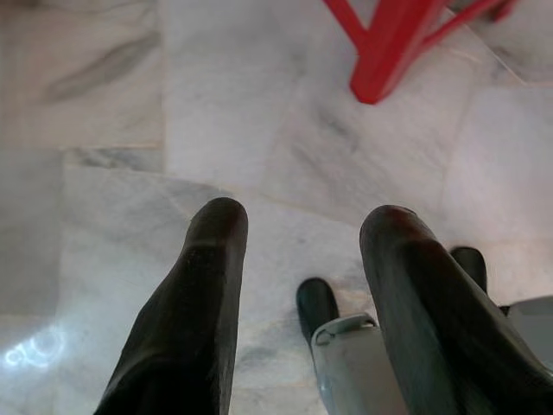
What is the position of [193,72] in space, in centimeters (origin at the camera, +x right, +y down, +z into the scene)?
(-16.0, -24.8, 65.9)

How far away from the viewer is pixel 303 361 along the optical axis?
1.981 ft

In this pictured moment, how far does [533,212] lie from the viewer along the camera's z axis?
0.622 m

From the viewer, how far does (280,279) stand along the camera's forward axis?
0.616 metres

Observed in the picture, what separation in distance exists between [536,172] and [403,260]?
2.322ft

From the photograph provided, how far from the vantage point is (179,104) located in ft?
2.148

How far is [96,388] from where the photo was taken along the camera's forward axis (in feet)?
2.032

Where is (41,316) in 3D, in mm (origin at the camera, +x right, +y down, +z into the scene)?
(-434, 207, 638)

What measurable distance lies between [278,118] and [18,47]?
0.650 metres

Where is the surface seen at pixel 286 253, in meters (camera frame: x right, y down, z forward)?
(0.013, 0.087, 0.619)

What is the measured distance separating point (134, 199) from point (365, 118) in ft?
1.466

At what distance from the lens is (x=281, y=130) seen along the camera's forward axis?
25.14 inches

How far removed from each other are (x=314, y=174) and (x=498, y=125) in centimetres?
34.9

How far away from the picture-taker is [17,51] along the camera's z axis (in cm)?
79.8

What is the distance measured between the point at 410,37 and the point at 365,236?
43.9cm

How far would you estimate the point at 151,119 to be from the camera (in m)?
0.657

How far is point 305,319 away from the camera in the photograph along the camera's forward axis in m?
0.580

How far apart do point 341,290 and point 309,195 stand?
0.576 ft
